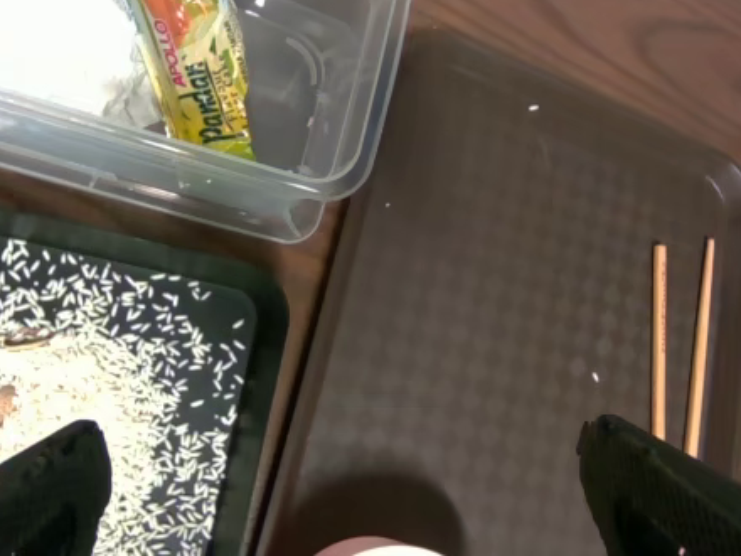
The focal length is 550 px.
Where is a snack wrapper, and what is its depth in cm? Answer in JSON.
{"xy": [186, 9], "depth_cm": 26.4}
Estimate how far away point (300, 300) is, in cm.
30.7
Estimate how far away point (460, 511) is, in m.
0.316
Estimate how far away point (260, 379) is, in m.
0.293
